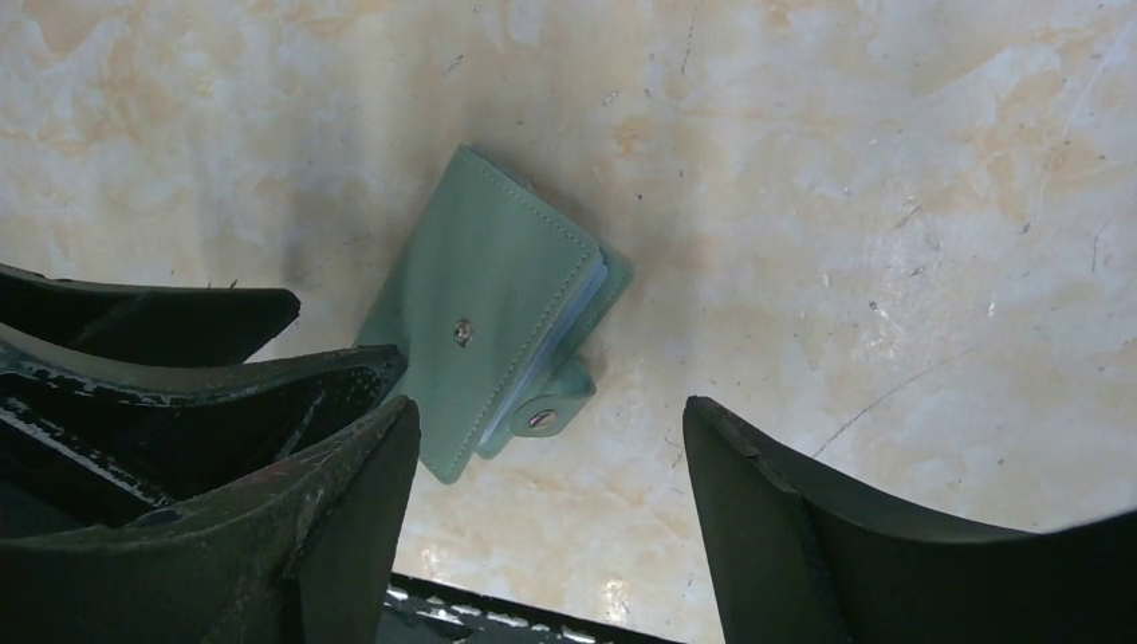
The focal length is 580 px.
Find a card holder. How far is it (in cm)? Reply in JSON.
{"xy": [503, 287], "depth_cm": 19.7}
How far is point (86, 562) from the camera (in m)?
0.045
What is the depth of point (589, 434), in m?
0.240
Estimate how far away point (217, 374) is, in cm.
15.7
